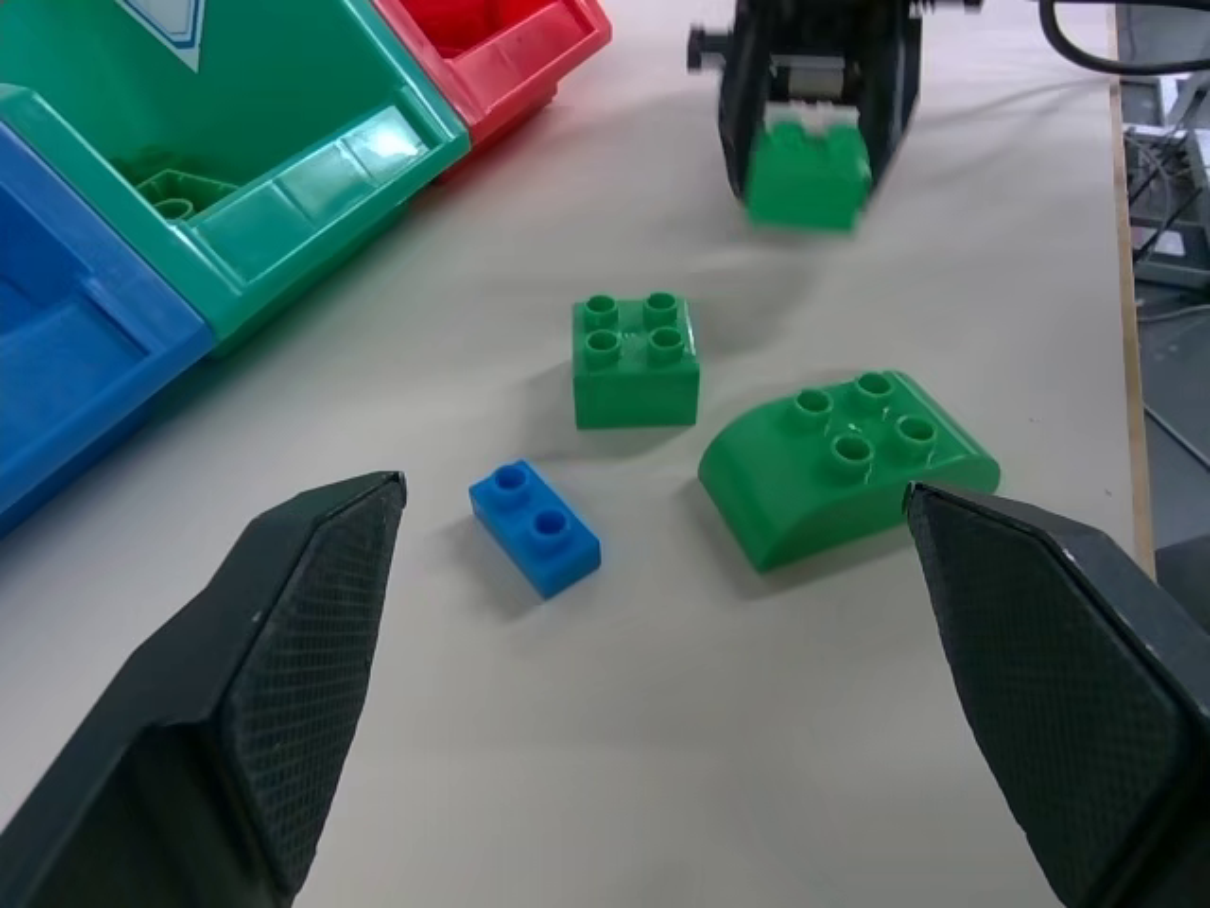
Q1. checking depth order, the blue block at (535, 528) or the red block at (498, 57) nearer the camera? Use a full sentence.
A1. Between the blue block at (535, 528) and the red block at (498, 57), the one that comes first in depth is the blue block.

Q2. How much does the blue block at (535, 528) measure along its longest side? Use a full sentence.
A2. Lengthwise, the blue block at (535, 528) comes in at around 0.03 m.

Q3. Measure the straight-line distance from the red block at (498, 57) to the blue block at (535, 528). Use a full sentence.
A3. A straight line from the red block at (498, 57) to the blue block at (535, 528) would be 0.21 m long.

